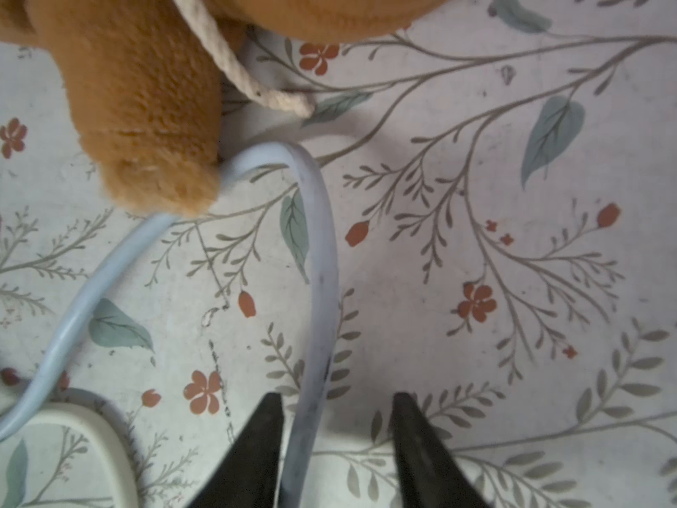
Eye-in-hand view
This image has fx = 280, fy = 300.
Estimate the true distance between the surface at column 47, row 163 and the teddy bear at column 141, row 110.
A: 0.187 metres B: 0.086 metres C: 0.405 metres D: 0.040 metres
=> B
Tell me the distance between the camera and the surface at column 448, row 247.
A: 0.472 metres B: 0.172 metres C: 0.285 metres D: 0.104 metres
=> D
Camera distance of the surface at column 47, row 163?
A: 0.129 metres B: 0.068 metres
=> A
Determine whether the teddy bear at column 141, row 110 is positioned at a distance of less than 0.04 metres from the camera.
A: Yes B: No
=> B
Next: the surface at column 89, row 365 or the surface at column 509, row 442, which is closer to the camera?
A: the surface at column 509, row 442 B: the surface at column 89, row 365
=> A
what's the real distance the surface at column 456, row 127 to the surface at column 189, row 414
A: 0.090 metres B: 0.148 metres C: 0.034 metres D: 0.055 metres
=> B
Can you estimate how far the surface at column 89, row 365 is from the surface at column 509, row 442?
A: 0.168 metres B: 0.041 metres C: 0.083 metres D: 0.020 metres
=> A
